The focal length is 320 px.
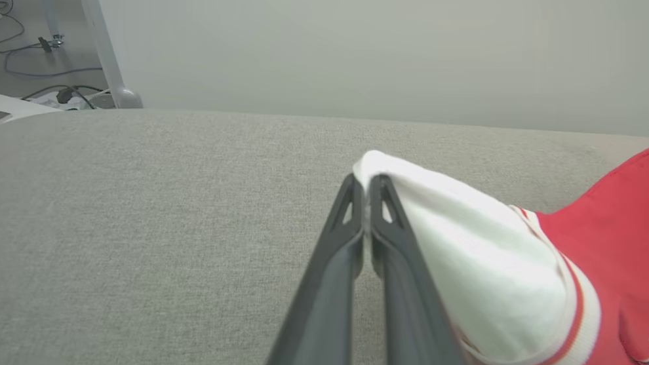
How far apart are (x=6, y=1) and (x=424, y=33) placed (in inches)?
81.83

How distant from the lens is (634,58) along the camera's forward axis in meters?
0.541

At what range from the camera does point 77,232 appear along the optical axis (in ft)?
0.790

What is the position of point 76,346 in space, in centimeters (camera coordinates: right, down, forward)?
(-13.7, 9.1, 18.8)

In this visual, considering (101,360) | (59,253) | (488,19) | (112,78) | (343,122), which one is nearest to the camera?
(101,360)

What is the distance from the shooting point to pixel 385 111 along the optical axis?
0.627 metres

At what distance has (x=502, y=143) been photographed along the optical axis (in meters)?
0.382

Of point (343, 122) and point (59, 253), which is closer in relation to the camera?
point (59, 253)

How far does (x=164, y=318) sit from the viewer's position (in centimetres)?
20.2

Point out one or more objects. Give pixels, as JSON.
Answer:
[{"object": "white sleeve", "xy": [459, 244]}]

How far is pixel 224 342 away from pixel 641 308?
0.269 metres

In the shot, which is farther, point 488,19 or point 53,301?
point 488,19

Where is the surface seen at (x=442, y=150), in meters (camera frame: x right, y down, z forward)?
(0.135, -0.037, 0.354)

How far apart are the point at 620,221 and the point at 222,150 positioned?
1.190ft

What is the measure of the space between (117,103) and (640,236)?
78.5cm

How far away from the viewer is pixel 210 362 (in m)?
0.187

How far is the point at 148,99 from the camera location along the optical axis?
24.28 inches

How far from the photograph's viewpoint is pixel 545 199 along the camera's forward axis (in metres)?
0.301
